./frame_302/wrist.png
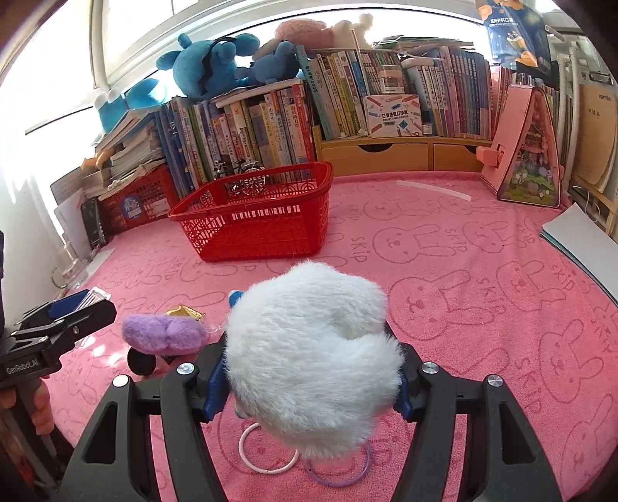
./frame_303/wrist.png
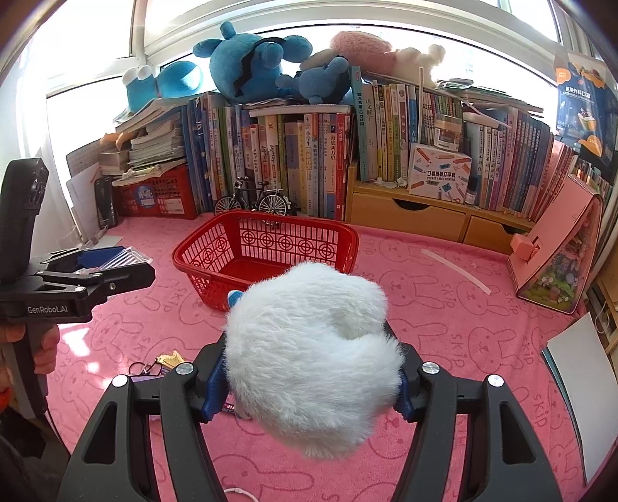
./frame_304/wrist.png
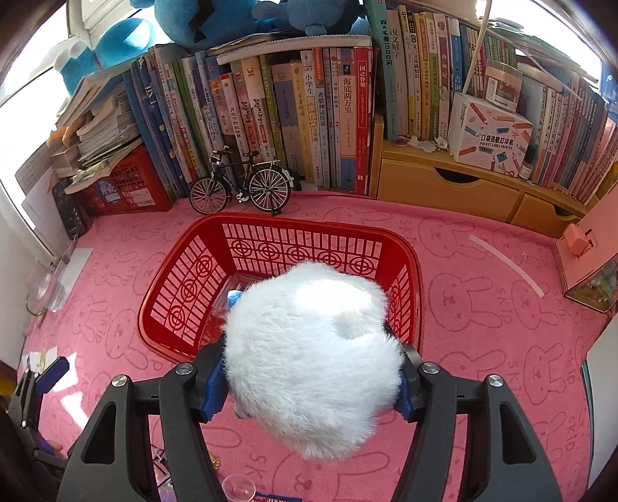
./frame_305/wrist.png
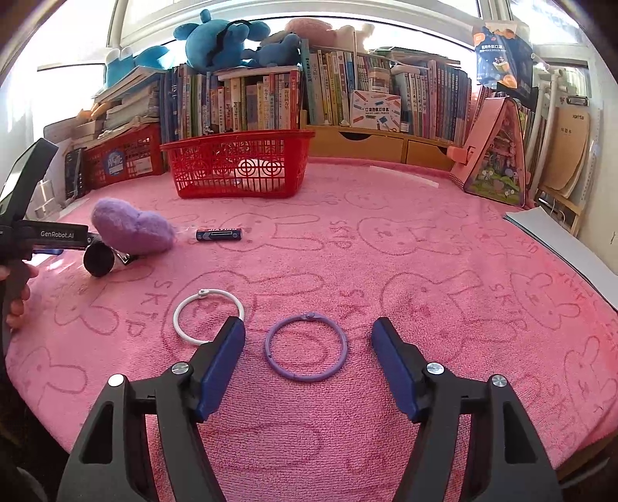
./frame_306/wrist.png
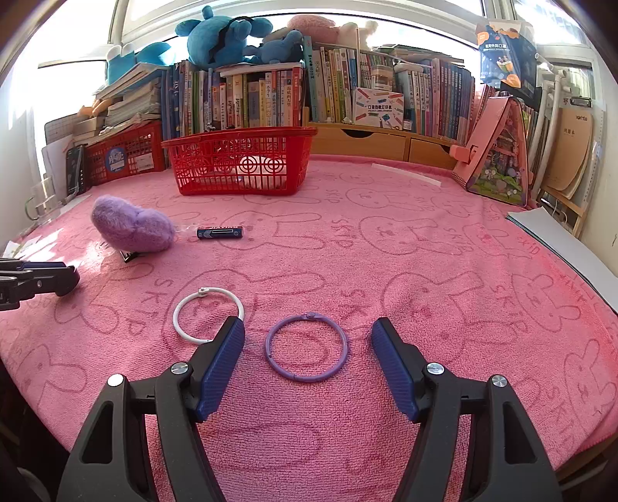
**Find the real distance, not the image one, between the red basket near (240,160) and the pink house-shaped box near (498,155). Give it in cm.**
49.6 cm

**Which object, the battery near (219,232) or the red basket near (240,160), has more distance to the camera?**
The red basket

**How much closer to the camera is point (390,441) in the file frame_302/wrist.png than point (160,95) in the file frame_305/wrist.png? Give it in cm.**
28.3 cm

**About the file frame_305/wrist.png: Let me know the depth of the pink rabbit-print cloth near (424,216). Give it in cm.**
26.5 cm

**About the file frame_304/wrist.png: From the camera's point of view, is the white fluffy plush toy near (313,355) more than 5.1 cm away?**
Yep

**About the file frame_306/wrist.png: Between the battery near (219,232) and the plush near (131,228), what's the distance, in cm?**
7.8 cm

